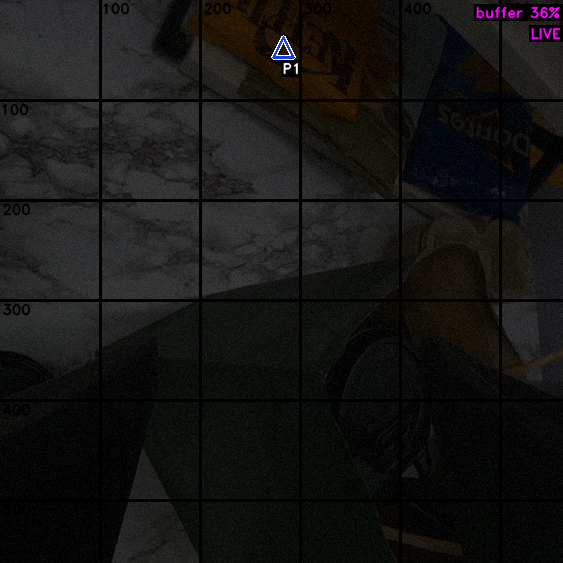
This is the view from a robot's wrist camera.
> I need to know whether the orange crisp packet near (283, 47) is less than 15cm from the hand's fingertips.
No.
